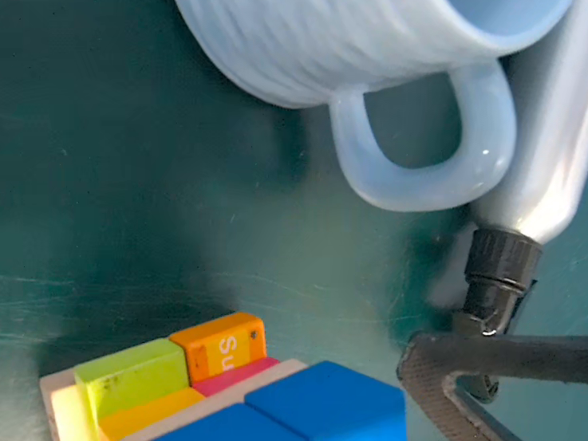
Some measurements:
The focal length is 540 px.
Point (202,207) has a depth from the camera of 188 mm.
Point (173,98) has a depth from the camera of 178 mm.
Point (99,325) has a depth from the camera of 167 mm.
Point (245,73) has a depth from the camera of 177 mm.
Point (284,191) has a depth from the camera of 209 mm.
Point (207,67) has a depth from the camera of 185 mm.
